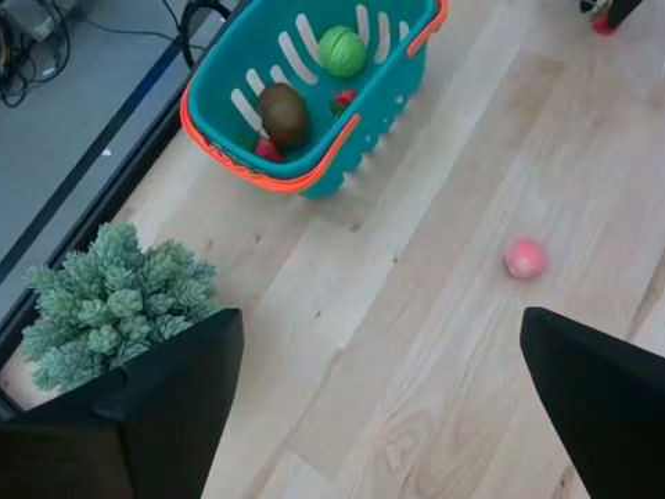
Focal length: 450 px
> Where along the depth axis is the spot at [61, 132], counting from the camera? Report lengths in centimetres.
~179.7 cm
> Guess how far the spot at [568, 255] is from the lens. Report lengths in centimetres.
~36.7 cm
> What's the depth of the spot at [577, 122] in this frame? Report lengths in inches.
~16.0 in
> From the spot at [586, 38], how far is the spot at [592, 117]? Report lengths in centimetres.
~9.3 cm
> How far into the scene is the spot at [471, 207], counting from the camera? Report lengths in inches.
~15.8 in
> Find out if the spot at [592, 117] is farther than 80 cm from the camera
no
